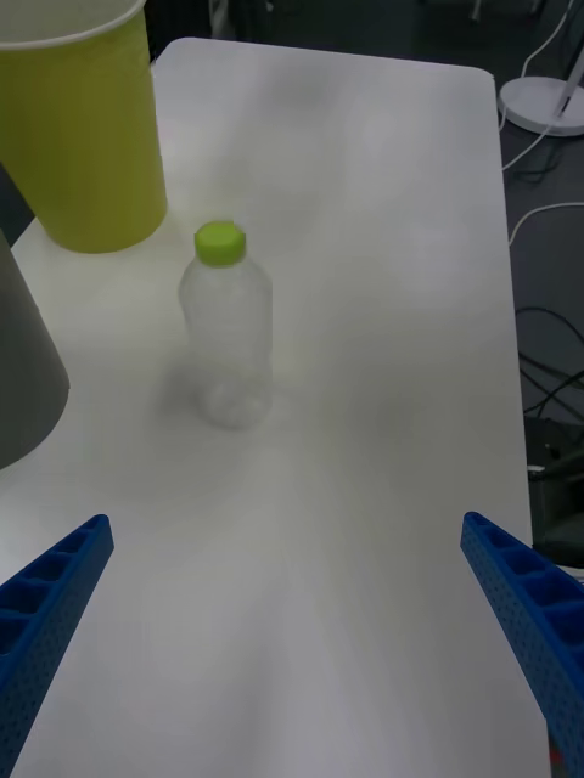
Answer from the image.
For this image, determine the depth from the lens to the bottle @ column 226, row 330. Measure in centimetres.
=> 32.8 centimetres.
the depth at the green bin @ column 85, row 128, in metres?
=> 0.447 metres.
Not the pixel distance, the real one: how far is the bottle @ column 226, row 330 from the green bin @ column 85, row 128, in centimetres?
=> 28.1 centimetres.
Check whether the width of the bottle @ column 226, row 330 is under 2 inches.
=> No.
